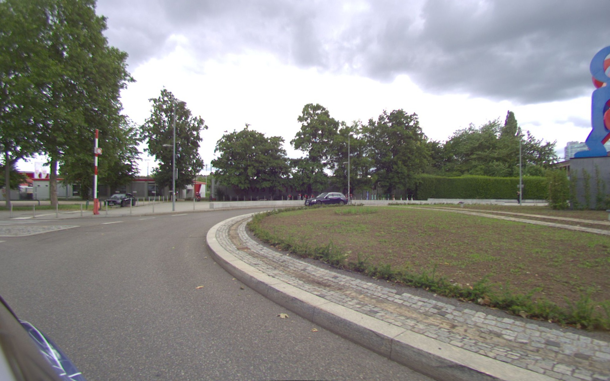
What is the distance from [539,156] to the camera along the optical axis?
186 feet

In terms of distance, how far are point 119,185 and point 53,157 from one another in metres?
23.6

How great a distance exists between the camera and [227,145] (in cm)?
4689

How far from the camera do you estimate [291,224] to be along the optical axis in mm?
12639

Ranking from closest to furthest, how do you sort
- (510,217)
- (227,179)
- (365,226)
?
(365,226) → (510,217) → (227,179)

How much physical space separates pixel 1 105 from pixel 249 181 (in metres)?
28.2

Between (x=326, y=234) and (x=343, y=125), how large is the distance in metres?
40.0

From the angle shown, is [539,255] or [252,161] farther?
[252,161]

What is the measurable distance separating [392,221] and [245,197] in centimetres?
4104

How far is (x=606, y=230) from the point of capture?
26.5 ft

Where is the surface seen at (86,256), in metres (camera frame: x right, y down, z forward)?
(-5.41, 1.65, 8.03)

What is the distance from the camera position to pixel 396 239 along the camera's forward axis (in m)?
7.44

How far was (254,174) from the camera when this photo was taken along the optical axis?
45.9 meters

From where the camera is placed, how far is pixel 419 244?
6.85 m

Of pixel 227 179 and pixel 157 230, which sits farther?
pixel 227 179

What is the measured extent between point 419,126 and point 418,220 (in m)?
44.0

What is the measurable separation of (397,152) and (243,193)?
25.8 metres

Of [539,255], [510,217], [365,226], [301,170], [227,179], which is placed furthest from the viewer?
[301,170]

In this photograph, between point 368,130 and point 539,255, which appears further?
point 368,130

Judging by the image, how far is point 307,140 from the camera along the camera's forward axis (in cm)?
4826

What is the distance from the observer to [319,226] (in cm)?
1112

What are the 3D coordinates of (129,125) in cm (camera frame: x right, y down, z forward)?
(-2590, -937, 4802)

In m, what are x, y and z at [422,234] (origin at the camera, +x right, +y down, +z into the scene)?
(3.04, 1.09, 7.87)
